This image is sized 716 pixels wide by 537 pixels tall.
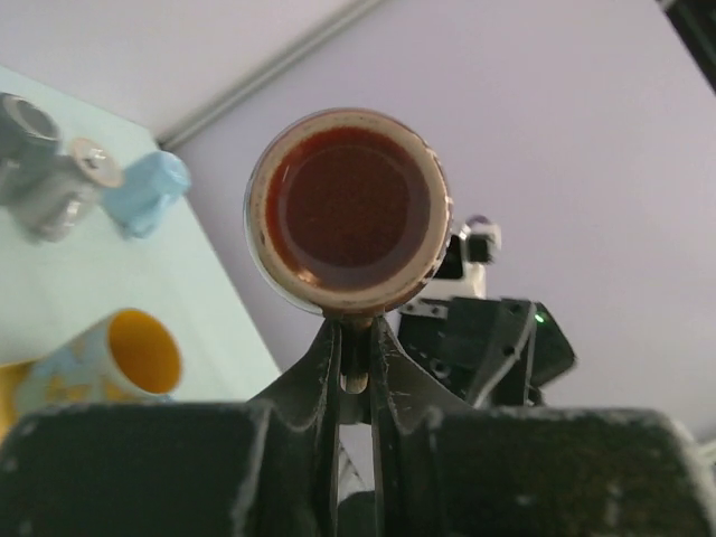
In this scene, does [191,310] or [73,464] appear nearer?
[73,464]

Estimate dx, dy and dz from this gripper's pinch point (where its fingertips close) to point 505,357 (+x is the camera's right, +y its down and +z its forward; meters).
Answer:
(0.092, 0.036, 0.125)

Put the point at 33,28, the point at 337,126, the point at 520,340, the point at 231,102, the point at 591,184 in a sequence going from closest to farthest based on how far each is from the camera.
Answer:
1. the point at 337,126
2. the point at 520,340
3. the point at 33,28
4. the point at 591,184
5. the point at 231,102

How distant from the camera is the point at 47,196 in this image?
1.558 ft

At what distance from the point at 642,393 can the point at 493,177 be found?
1.591ft

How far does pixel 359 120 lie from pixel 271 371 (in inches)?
30.49

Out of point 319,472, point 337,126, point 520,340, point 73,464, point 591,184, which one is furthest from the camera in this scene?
point 591,184

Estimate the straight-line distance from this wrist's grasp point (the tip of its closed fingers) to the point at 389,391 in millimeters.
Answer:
66

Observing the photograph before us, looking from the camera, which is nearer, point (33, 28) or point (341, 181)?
point (341, 181)

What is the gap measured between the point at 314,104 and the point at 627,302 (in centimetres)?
71.0

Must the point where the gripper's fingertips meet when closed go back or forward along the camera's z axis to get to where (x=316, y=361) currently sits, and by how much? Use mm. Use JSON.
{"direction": "back", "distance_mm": 47}

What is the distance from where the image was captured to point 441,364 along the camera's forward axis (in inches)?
12.49

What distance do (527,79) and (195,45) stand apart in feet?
1.958

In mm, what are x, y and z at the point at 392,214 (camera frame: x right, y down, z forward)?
(7, -13, 96)

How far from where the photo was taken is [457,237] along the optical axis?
33.5cm

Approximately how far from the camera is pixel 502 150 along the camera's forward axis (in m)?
0.824

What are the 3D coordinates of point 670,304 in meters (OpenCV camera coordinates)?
(0.559, 0.060, 0.783)

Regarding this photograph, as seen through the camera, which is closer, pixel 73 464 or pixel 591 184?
pixel 73 464

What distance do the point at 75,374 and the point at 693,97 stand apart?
99.3cm

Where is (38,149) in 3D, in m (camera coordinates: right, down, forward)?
(-0.307, -0.116, 0.411)

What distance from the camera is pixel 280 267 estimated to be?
0.092 meters

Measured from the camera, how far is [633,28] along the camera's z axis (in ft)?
2.542

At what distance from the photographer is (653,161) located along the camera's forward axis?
0.778 metres

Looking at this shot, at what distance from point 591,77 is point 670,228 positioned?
309 millimetres

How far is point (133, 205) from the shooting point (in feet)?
2.038

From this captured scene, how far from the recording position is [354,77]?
0.867 meters

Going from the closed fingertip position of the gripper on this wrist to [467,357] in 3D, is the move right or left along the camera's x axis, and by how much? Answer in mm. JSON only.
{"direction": "right", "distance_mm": 76}
